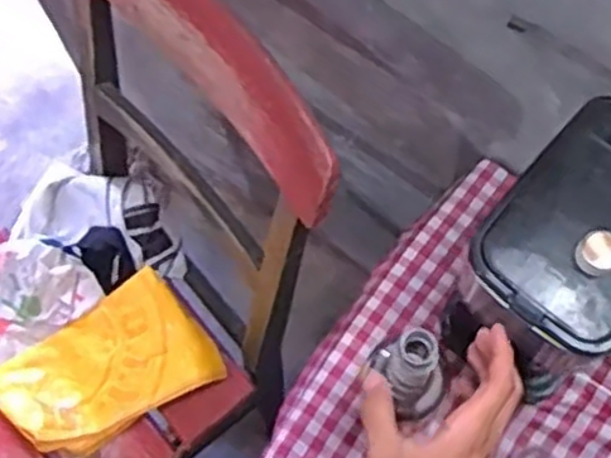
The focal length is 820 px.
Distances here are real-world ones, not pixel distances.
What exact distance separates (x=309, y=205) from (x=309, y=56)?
282mm

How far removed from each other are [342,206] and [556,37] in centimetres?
86.4

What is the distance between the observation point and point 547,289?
594 mm

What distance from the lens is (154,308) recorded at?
1067 mm

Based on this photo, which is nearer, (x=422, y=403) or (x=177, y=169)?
(x=422, y=403)

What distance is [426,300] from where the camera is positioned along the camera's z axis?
85.2 cm

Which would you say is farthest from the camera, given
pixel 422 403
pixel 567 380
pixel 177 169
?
pixel 177 169

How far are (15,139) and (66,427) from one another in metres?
0.83

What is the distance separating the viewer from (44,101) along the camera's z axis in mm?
1730

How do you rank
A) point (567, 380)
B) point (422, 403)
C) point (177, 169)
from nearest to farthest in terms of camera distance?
point (422, 403) → point (567, 380) → point (177, 169)

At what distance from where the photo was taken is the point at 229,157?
4.811 ft

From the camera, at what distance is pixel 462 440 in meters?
0.51

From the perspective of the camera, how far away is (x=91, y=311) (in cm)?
109.4

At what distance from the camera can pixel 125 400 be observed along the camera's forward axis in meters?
1.05

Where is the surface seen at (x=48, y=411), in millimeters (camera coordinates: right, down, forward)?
(-316, 225, 1055)

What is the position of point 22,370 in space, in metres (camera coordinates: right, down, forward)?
(-0.361, 0.180, 1.092)

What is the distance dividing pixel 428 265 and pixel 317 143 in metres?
0.22

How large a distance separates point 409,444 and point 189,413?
61.1cm

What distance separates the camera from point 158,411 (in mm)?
1066

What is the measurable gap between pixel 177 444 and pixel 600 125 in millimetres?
709

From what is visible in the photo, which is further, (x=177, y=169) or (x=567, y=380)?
(x=177, y=169)

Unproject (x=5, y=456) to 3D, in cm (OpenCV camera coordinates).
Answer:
(-37.1, 28.2, 107.0)
